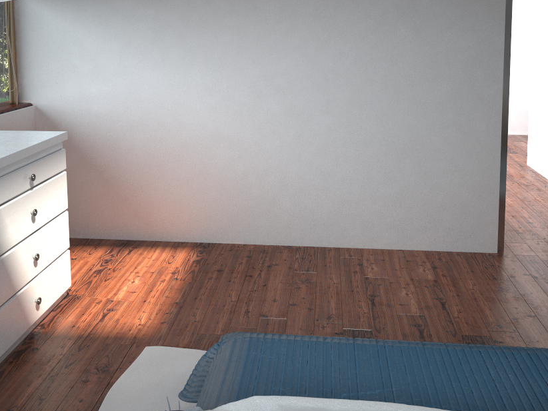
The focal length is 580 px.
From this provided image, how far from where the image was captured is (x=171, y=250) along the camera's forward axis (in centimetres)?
383

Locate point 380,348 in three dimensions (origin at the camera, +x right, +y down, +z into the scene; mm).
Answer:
(367, 481, 2169)

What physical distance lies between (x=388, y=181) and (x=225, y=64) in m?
1.26

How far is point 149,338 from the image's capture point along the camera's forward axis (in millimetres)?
2825

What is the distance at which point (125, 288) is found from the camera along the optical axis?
3.31m

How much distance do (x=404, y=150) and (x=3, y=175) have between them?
2.30 meters

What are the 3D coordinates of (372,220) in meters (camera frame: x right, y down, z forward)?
(0.62, 0.09, 3.80)

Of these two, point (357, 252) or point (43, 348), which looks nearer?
point (43, 348)

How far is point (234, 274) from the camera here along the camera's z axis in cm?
348

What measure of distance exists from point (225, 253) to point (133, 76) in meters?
1.27

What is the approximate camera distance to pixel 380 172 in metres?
3.70

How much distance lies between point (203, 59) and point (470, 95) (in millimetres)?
1664

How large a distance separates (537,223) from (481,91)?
1.30 metres

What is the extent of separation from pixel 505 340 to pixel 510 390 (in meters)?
0.93

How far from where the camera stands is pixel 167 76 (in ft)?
12.0

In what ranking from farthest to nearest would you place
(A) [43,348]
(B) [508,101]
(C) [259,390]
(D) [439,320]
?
(B) [508,101] > (D) [439,320] > (A) [43,348] > (C) [259,390]

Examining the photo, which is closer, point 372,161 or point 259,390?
point 259,390

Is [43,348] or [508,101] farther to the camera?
[508,101]

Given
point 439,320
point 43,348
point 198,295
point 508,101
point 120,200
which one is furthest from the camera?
point 120,200

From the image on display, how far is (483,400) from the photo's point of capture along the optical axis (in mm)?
1904

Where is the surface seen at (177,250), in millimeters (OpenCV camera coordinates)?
(-614, 280, 3824)

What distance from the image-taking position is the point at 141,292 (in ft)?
10.7

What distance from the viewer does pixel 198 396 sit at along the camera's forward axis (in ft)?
7.36
